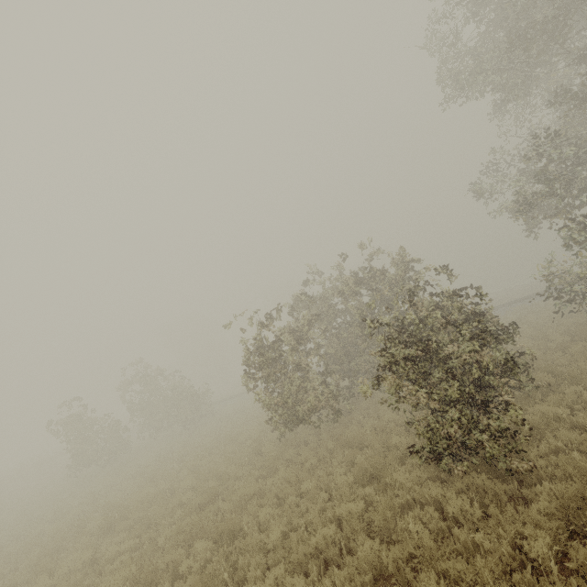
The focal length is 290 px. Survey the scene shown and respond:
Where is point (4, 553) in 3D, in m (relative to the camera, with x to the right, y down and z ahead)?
(-11.12, 9.99, 11.28)

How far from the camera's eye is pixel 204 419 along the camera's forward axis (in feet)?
91.0

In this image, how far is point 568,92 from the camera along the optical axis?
10.1m

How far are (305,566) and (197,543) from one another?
11.8 feet

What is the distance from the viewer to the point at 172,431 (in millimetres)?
26734

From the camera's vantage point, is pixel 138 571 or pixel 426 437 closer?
pixel 426 437

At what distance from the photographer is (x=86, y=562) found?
8.59 metres

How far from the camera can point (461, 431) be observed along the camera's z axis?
6129 mm

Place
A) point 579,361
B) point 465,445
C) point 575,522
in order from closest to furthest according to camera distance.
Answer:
1. point 575,522
2. point 465,445
3. point 579,361

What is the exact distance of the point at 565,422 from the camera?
7.16 metres

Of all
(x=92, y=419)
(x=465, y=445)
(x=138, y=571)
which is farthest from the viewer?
(x=92, y=419)

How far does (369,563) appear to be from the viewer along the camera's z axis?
205 inches

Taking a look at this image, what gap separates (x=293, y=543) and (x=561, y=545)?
4.46m

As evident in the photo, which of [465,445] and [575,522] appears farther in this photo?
[465,445]

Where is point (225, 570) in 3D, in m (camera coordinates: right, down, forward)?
(-1.47, 5.95, 6.31)

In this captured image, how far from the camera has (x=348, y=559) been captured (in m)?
5.49

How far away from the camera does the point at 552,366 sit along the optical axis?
11039 mm

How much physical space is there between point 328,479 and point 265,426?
940cm

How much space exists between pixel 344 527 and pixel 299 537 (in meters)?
0.96

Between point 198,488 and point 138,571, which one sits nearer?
point 138,571

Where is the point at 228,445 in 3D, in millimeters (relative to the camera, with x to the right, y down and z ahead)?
(-3604, 8461, 16359)

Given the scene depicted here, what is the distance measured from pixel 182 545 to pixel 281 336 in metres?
6.48
